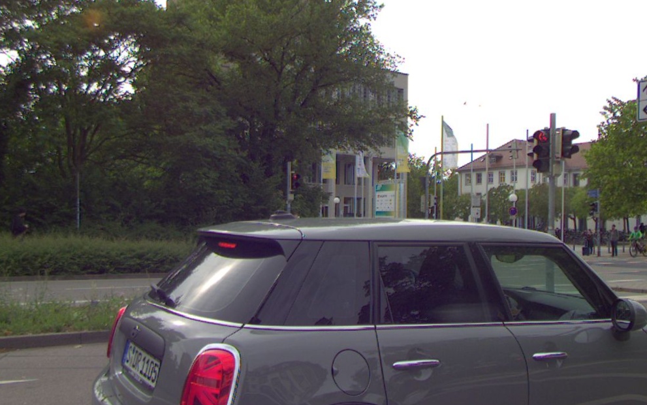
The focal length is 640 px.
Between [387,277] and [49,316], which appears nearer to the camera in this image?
[387,277]

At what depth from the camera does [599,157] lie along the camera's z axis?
4410cm

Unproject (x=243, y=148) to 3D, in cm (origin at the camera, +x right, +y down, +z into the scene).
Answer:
(-431, -275, 3431)

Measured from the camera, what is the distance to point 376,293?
12.5 ft

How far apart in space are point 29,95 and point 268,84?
48.1ft

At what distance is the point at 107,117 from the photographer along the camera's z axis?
22.6 metres

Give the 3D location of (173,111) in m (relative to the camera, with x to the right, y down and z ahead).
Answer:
(-6.89, -3.99, 29.15)

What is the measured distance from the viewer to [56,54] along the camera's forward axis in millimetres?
21348

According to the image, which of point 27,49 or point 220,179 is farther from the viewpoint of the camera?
point 220,179

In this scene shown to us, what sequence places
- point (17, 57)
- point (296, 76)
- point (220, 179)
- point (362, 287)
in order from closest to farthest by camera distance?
point (362, 287), point (17, 57), point (220, 179), point (296, 76)

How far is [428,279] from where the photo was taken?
10.6ft

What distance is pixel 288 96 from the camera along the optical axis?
40462 mm

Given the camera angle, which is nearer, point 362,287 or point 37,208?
point 362,287

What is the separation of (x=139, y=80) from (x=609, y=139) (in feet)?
105

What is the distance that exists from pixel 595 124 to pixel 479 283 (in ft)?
161

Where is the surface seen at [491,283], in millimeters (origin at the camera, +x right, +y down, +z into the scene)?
(793, 372, 3079)

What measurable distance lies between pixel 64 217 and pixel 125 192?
8.97 ft

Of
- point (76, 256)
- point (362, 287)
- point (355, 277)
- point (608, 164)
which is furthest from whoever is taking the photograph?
point (608, 164)

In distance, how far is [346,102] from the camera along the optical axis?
137 ft

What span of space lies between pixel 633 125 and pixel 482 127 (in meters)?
12.4

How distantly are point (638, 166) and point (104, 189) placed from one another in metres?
33.4

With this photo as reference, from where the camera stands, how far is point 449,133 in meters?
51.6

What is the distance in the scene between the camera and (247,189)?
29.6 meters
